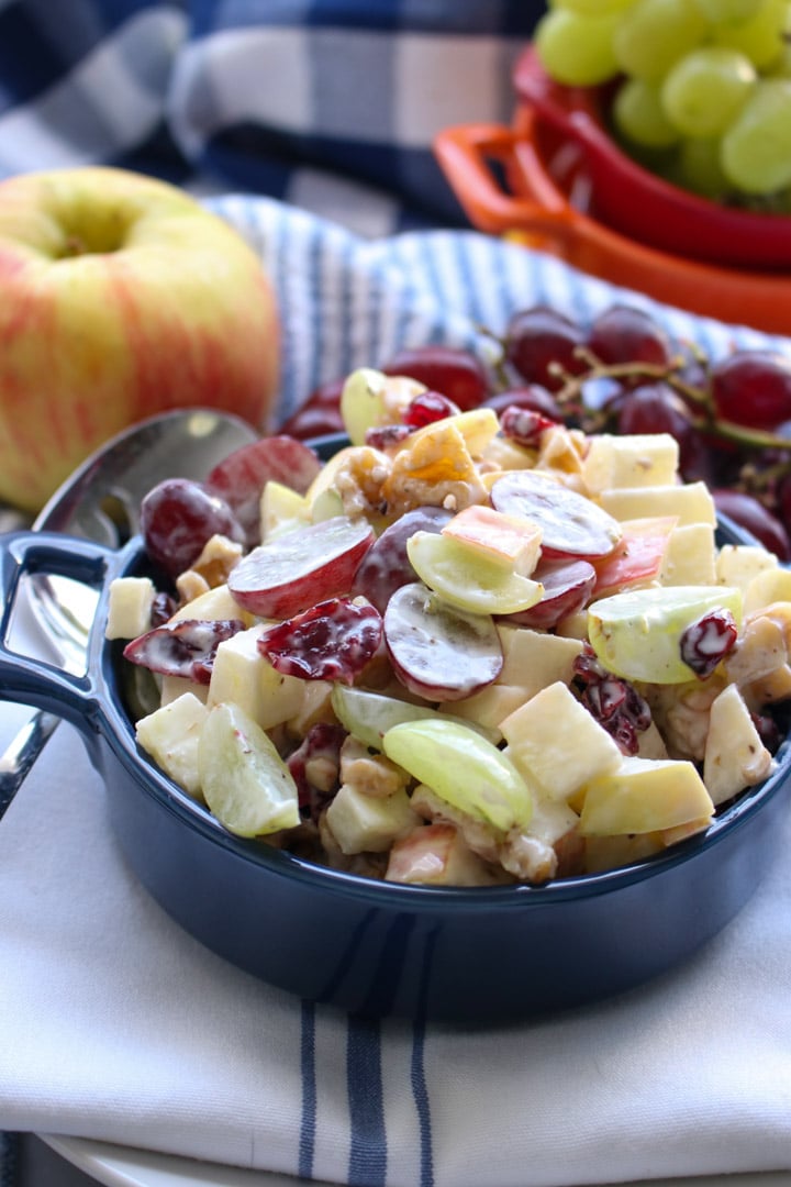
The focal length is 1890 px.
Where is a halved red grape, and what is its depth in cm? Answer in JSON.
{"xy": [300, 567], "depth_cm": 27.9}
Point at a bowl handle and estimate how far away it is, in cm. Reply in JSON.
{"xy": [490, 195], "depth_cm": 48.3}
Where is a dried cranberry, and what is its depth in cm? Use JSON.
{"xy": [325, 641], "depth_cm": 26.7}
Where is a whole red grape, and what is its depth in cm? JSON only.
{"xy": [444, 372], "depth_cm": 37.4}
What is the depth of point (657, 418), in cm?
36.0
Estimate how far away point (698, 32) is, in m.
0.47
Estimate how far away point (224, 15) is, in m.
0.56
